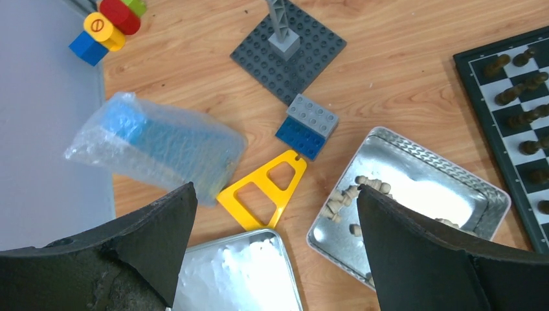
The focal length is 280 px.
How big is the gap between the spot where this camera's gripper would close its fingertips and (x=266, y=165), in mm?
242

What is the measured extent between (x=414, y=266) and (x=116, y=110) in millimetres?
229

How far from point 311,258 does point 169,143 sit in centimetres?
23.6

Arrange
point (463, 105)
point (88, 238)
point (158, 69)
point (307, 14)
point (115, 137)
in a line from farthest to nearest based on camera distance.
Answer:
point (158, 69)
point (307, 14)
point (463, 105)
point (115, 137)
point (88, 238)

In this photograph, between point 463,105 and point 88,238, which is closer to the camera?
point 88,238

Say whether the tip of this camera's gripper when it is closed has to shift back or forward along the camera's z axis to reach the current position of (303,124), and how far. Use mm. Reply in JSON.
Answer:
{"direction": "forward", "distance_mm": 219}

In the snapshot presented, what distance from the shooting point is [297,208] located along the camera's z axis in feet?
1.275

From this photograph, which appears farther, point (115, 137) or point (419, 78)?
point (419, 78)

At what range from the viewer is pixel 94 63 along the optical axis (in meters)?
0.478

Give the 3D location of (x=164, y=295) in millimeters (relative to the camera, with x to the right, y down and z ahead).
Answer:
(-45, 53, 108)

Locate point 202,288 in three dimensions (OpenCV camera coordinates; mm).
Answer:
(-104, 178, 380)

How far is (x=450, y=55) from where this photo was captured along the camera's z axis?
38.9cm

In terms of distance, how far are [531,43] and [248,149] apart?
39.6 cm

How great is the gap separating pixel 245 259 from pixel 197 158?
0.514ft

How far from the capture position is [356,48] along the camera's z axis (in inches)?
16.29

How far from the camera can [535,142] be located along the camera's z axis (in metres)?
0.328

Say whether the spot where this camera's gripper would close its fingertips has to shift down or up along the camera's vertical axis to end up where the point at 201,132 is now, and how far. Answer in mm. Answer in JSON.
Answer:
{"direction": "up", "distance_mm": 45}

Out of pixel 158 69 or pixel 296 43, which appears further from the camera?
pixel 158 69

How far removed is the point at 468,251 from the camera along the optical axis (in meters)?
0.070

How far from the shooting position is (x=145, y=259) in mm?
92

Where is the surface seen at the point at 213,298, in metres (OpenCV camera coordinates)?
(-0.090, 0.189, 0.376)

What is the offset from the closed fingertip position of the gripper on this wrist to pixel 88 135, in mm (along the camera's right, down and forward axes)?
(-141, -35, 58)

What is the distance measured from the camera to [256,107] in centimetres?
42.5

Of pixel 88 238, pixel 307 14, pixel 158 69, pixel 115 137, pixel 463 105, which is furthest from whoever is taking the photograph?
pixel 158 69

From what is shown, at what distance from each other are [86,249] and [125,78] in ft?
1.598

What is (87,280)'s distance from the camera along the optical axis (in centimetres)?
6.3

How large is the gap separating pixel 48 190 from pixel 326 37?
1.457 feet
